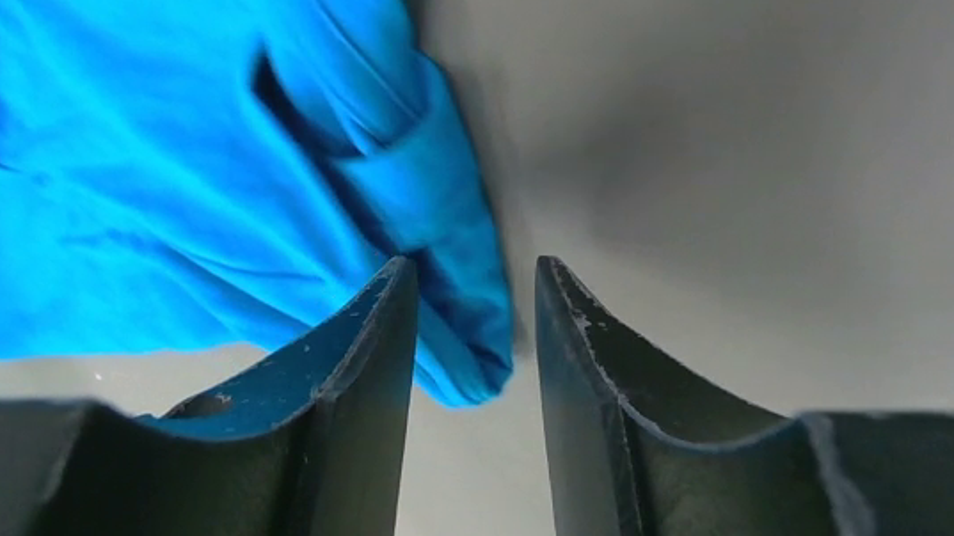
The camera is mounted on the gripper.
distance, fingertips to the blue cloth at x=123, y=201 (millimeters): 143
